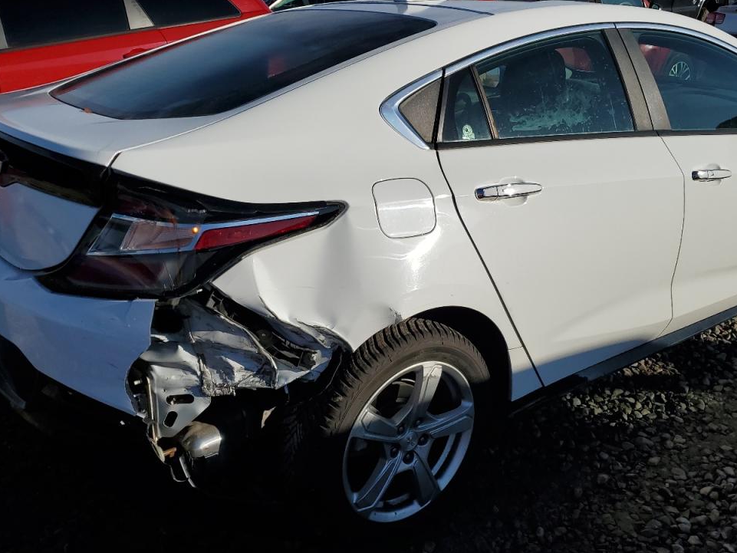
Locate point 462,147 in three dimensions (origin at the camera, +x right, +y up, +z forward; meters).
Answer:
(0.29, 0.40, 2.35)

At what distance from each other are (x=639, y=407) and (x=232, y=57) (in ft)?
7.15

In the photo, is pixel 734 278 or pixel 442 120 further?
pixel 734 278

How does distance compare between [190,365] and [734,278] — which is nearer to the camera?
[190,365]

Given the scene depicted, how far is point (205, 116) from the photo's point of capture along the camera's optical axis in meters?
2.18

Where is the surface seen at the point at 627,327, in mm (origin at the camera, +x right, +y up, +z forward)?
(984, -196, 2862)

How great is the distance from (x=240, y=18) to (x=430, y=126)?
430 centimetres

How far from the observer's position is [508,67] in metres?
2.59

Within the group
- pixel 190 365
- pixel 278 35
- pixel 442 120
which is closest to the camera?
pixel 190 365

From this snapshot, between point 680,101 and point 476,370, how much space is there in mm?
1511

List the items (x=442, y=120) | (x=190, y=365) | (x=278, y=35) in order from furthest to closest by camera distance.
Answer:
(x=278, y=35)
(x=442, y=120)
(x=190, y=365)

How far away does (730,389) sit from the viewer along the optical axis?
3.38m

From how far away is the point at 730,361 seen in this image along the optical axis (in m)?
3.62

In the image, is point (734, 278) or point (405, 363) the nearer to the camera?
point (405, 363)

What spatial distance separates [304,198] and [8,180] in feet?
3.07

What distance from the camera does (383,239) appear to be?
210 centimetres

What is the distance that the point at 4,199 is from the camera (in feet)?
7.60

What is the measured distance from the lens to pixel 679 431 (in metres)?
3.08

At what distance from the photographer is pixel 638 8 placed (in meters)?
3.03

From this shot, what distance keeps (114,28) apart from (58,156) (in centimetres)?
376

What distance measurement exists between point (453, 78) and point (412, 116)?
9.0 inches

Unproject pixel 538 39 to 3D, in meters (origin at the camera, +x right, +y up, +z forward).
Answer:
(0.60, 0.84, 2.65)

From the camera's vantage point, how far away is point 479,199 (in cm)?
229
